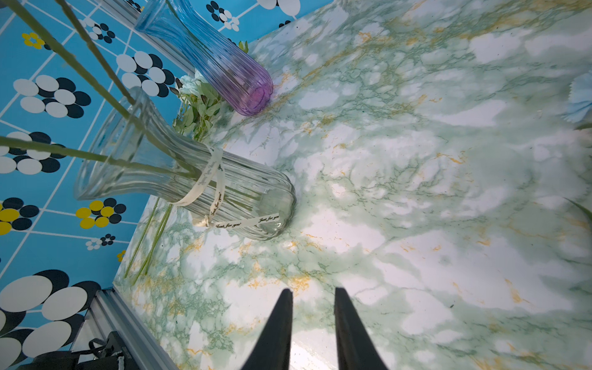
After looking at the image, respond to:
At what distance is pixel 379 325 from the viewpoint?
207mm

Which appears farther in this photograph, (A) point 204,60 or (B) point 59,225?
(B) point 59,225

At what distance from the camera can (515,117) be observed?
195mm

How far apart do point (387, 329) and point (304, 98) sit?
13.54 inches

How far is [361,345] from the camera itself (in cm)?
6.3

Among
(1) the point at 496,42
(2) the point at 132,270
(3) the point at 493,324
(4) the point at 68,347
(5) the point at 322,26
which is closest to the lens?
(3) the point at 493,324

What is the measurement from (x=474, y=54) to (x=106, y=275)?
0.953 m

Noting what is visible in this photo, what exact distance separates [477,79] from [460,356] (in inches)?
10.36

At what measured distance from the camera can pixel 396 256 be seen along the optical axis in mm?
218

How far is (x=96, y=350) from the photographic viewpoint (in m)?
0.458

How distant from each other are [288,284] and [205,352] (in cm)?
17.0

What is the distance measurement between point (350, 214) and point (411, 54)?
23.3 centimetres

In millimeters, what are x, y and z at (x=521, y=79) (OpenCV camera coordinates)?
(236, -103, 202)

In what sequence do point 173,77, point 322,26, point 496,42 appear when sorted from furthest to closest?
point 173,77 → point 322,26 → point 496,42

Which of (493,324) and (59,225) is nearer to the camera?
(493,324)

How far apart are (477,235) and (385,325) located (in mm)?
118

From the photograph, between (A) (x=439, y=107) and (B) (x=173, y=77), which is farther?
(B) (x=173, y=77)

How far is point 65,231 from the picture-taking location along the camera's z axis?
1.905 ft

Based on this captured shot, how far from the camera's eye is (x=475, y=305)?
17.2 centimetres

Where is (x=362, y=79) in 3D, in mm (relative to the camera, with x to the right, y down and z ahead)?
(106, -157, 323)

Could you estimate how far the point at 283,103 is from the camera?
415mm

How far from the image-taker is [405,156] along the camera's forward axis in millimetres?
246

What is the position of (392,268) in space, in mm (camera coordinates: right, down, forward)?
(102, 82, 217)
